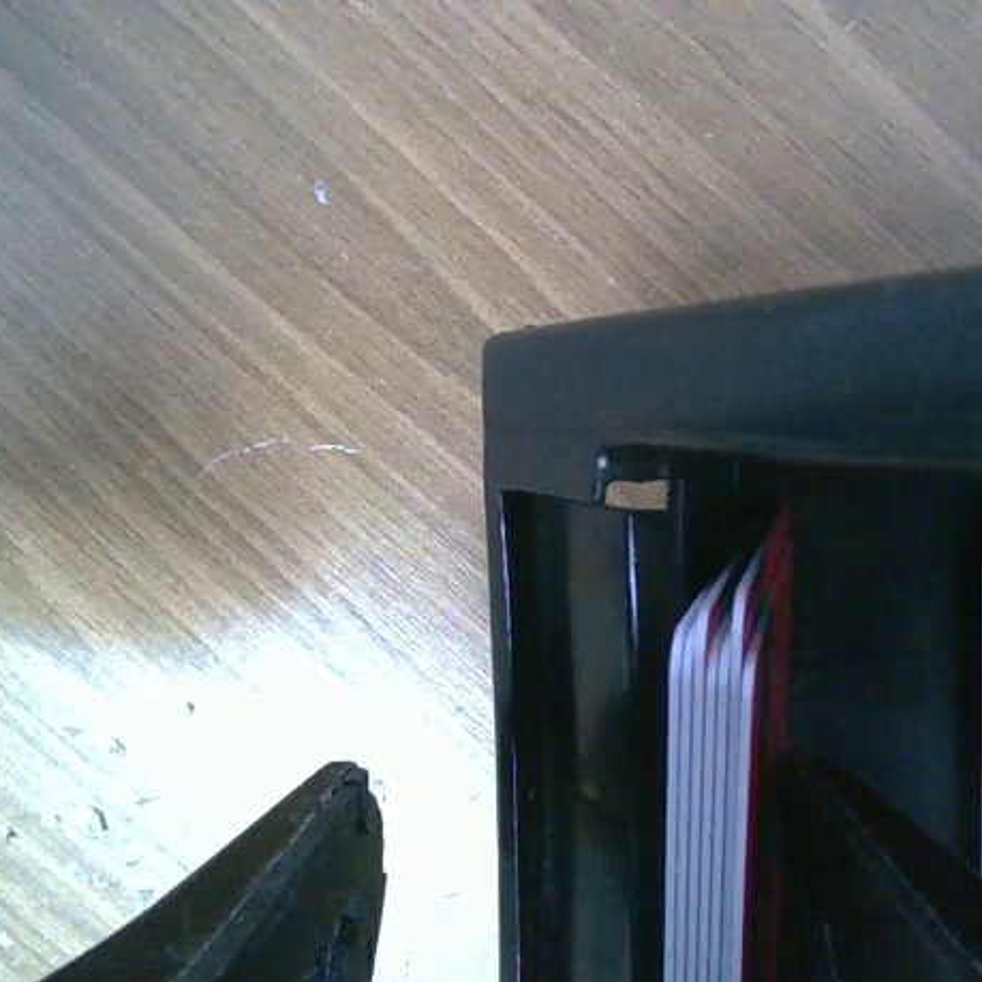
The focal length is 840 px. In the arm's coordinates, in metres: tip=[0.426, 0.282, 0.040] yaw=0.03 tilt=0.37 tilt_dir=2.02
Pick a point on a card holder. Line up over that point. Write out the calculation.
Card holder: pixel (893, 407)
Where the gripper would land: (578, 804)
Gap right in the image ~ 0.024 m
Gap up in the image ~ 0.045 m
Image right, in the arm's axes = (cos(yaw), sin(yaw)) = (cos(0.03), sin(0.03)) = (1.000, 0.030)
Image up, in the arm's axes = (-sin(yaw), cos(yaw)) = (-0.030, 1.000)
Move = gap right * image right + gap up * image up = 0.024 * (1.000, 0.030) + 0.045 * (-0.030, 1.000) = (0.023, 0.046) m
Target = tip + move = (0.426, 0.282) + (0.023, 0.046) = (0.449, 0.328) m
Length of the move = sqrt(0.023**2 + 0.046**2) = 0.051 m
Lined up before moving (within 0.02 m)? 0.051 >= 0.02, so no
